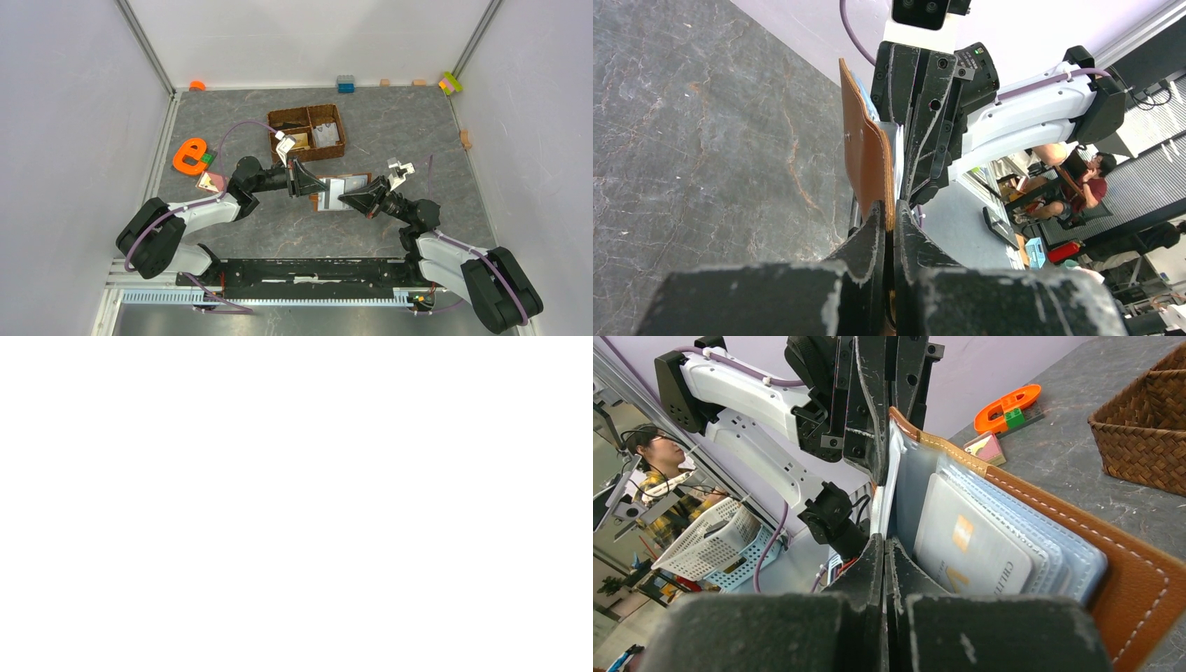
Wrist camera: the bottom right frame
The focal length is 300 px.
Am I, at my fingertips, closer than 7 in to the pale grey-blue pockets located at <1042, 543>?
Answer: Yes.
